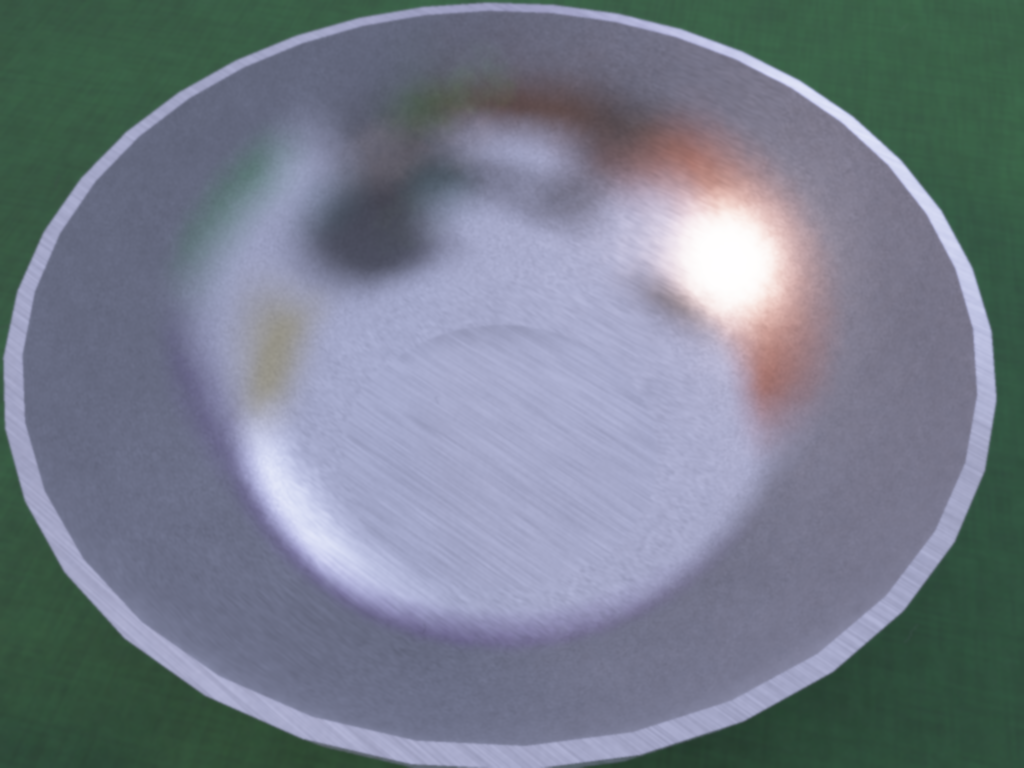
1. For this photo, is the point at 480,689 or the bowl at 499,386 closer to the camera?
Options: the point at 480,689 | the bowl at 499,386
the point at 480,689
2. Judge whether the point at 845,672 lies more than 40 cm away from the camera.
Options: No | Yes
No
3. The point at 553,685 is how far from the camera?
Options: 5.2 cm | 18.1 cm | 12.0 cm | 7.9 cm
18.1 cm
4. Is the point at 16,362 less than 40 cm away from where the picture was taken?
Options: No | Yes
Yes
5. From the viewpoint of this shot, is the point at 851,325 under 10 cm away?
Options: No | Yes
No
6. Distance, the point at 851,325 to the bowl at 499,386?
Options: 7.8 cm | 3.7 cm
7.8 cm
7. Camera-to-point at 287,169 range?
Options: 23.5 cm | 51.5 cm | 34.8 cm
23.5 cm
